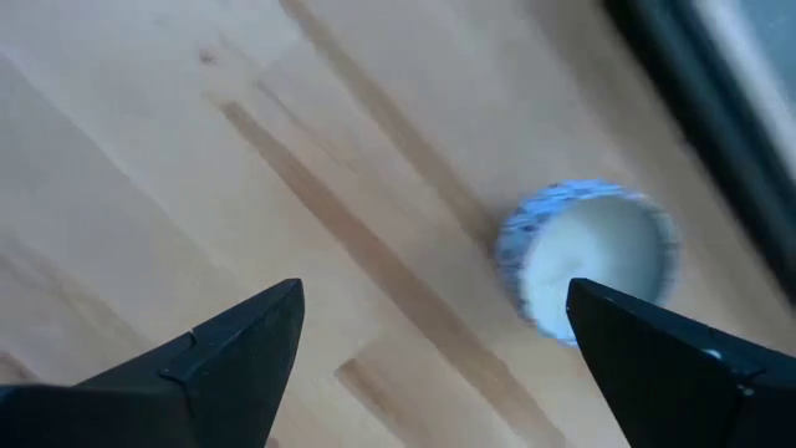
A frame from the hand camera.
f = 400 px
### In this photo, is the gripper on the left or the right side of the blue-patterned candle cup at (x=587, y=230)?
Left

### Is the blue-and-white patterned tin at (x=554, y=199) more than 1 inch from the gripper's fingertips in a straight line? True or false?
True

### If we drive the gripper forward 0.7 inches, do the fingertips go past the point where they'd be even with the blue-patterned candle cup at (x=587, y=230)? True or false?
False

